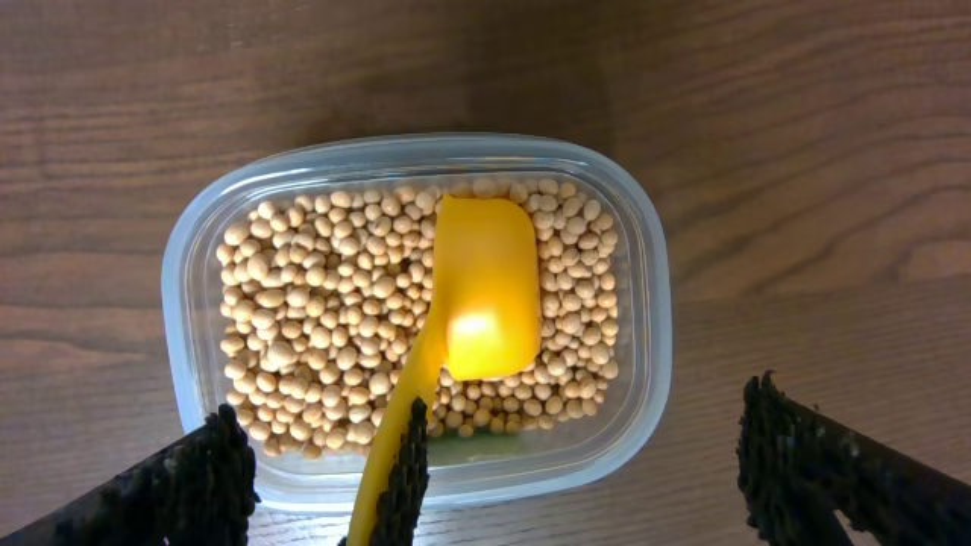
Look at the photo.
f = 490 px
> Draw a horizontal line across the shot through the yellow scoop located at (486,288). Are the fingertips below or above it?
The fingertips appear below the yellow scoop located at (486,288) in the shot.
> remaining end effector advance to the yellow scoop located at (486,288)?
6 cm from the fingertips.
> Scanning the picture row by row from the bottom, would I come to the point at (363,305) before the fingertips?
No.
